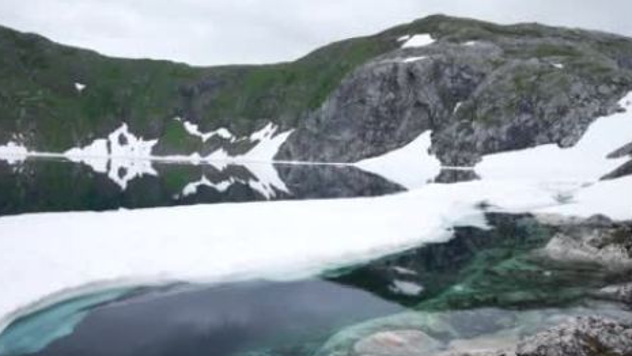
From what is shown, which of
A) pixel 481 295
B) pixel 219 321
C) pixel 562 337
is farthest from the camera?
pixel 481 295

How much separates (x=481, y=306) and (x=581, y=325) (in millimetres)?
5849

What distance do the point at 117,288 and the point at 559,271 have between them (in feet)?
70.1

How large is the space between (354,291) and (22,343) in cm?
1389

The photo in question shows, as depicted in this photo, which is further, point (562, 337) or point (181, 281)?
point (181, 281)

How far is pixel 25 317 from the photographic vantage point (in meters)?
19.8

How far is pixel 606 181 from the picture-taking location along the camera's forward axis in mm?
53757

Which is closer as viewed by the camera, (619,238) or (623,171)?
(619,238)

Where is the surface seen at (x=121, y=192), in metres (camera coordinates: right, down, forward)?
(-25.49, 1.90, 72.89)

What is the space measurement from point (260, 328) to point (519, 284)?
13.1 meters

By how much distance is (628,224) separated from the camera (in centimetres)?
3615

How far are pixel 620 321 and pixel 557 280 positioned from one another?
772cm

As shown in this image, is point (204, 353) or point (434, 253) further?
point (434, 253)

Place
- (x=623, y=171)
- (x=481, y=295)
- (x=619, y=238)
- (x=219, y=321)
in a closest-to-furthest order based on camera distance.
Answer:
(x=219, y=321), (x=481, y=295), (x=619, y=238), (x=623, y=171)

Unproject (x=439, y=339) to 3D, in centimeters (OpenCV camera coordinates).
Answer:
(422, 551, 1906)

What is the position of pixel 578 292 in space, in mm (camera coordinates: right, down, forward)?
(11399, 5010, 24433)

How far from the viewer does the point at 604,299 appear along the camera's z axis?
75.9 feet

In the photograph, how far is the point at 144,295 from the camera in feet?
76.6

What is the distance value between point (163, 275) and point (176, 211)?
1515cm

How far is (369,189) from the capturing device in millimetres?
75632

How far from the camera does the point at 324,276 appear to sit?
28.2m

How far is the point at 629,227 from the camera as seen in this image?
33811 millimetres

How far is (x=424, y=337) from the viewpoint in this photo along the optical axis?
62.2 ft
